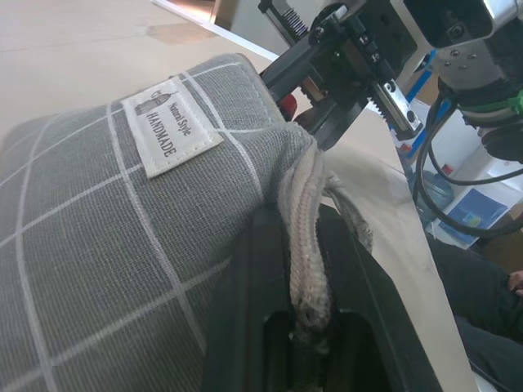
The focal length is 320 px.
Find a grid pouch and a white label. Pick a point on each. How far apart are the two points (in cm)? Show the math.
Grid pouch: pixel (107, 236), depth: about 8.8 cm
White label: pixel (170, 123), depth: about 10.9 cm
Difference across the image: about 3.8 cm
Depth difference = 10.9 - 8.8 = 2.1 cm
Total distance = sqrt(difference across the image^2 + depth difference^2) = sqrt(3.8^2 + 2.1^2) = 4.3 cm
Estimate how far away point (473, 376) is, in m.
0.174
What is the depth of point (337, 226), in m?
0.076
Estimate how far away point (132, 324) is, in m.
0.079
